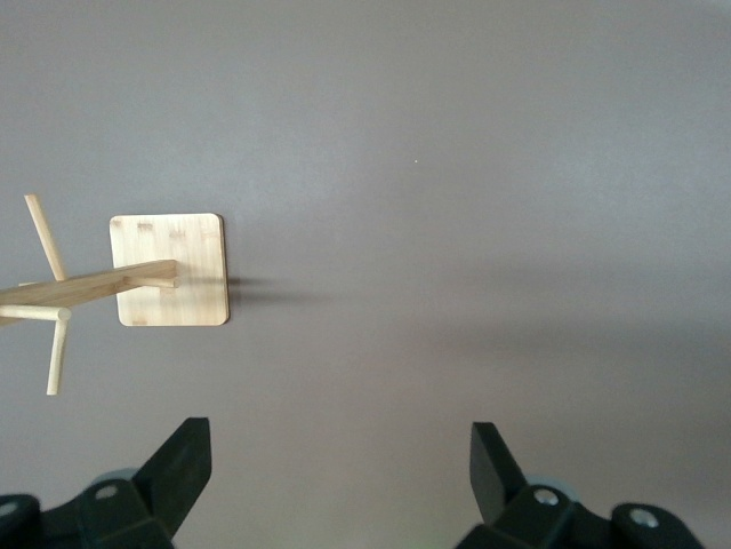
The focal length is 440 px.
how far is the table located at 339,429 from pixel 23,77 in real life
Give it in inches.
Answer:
26.2 inches
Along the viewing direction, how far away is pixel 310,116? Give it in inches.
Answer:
23.7 inches
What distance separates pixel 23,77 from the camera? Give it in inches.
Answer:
23.9 inches
